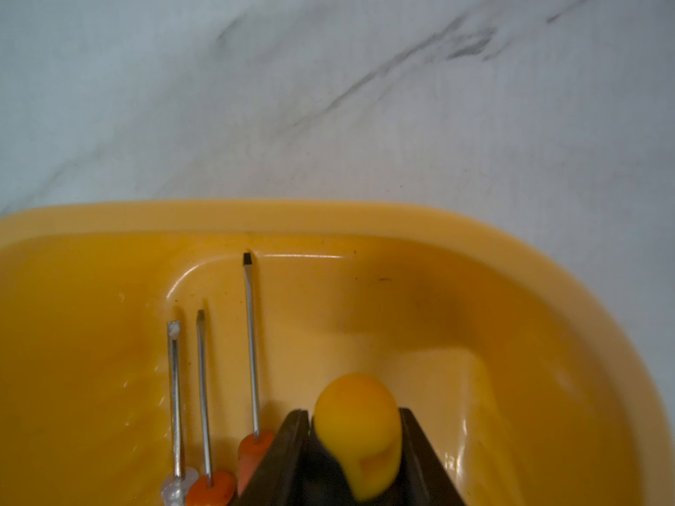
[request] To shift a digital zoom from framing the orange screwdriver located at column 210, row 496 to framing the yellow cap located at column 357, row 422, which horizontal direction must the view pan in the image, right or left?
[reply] right
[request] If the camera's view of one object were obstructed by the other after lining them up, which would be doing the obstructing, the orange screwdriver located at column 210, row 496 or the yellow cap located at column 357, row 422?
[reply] the yellow cap
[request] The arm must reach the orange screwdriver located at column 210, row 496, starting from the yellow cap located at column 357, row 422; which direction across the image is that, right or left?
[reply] left
